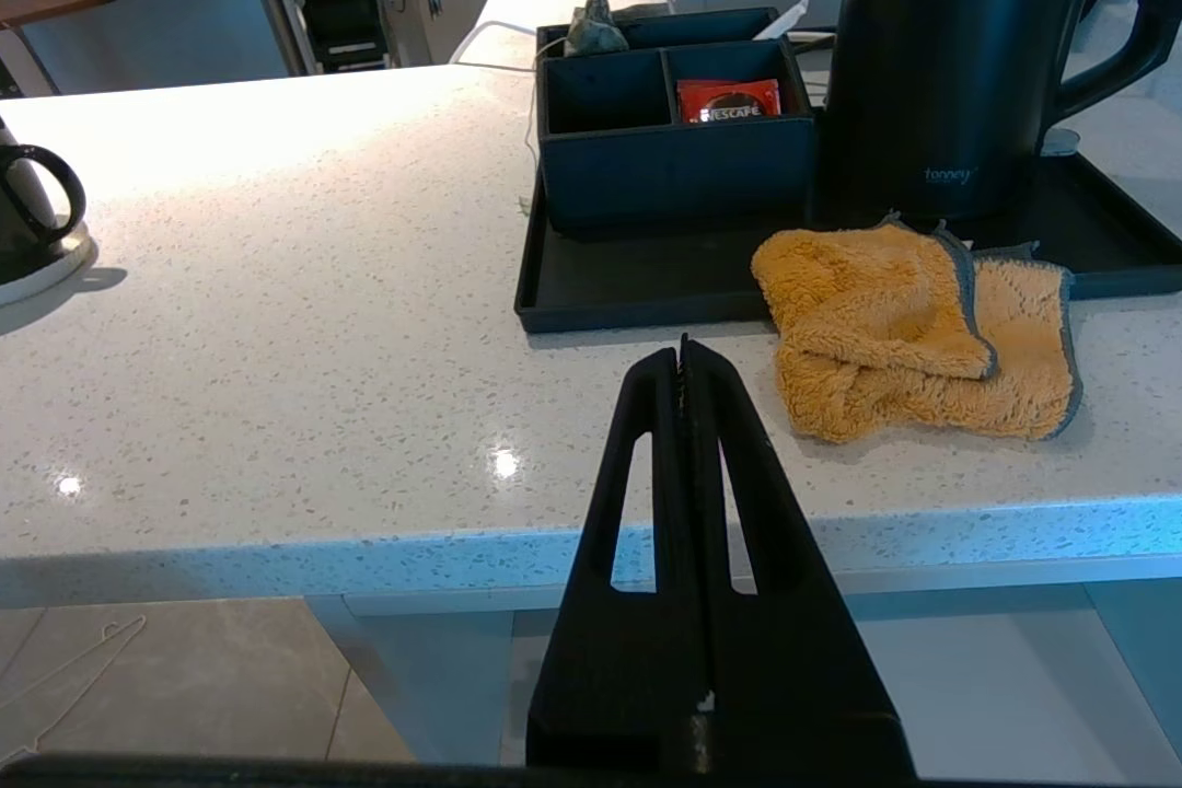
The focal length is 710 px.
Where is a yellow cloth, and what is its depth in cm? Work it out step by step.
Pixel: (910, 328)
Opposite edges: (777, 332), (1068, 326)
Apparent size = √((1068 − 777)² + (332 − 326)²) = 291 px
Actual size ≈ 13.5 cm
Distance from the camera = focal length × actual size / apparent size = 710 × 13.5 / 291 = 32.9 cm
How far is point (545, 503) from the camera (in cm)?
27.2
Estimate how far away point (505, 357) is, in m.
0.333
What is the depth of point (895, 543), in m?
0.281
